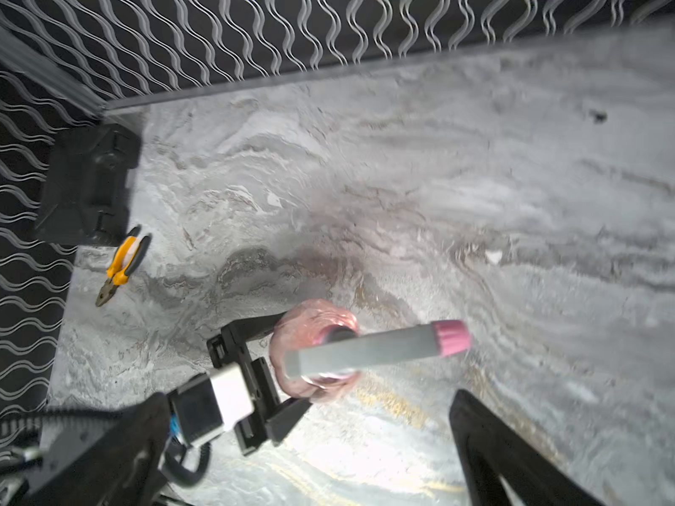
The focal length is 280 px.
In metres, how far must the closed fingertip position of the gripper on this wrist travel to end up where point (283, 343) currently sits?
0.187

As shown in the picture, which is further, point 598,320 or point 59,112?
point 59,112

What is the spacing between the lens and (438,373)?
41.3cm

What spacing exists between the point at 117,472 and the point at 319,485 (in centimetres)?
43.8

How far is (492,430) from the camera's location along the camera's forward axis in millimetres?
80

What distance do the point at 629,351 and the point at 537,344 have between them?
95 mm

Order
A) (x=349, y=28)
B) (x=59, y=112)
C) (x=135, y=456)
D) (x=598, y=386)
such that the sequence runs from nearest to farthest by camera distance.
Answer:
(x=135, y=456), (x=598, y=386), (x=349, y=28), (x=59, y=112)

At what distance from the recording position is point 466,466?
0.091 metres

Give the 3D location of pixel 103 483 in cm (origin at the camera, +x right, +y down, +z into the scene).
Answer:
(-5.5, 5.1, 6.3)

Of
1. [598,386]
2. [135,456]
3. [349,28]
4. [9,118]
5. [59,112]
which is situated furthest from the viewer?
[59,112]

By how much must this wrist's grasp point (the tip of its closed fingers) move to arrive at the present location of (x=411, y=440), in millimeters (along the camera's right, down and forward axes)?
(107, 192, 310)

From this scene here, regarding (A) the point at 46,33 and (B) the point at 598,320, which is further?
(A) the point at 46,33

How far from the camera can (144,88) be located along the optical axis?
0.618 meters

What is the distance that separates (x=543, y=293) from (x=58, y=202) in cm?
86.1

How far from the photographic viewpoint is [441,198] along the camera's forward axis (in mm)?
451

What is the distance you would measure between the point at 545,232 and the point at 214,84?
66.6cm

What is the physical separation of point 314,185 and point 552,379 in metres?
0.422

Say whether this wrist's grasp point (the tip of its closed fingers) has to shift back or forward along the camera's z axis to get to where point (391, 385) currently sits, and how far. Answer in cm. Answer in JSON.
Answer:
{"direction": "forward", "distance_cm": 32.5}

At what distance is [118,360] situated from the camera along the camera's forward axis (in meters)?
0.510

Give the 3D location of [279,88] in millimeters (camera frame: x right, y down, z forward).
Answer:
(-115, -301, 541)

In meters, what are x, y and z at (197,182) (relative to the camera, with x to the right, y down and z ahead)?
(-0.283, -0.132, 0.542)

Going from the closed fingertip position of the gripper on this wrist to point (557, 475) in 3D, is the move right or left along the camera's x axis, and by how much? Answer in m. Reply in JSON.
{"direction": "right", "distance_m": 0.055}

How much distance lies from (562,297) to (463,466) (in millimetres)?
400

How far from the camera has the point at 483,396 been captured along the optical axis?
40.0cm

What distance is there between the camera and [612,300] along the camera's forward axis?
392 millimetres

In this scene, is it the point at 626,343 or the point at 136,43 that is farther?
the point at 136,43

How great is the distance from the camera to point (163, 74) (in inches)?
22.80
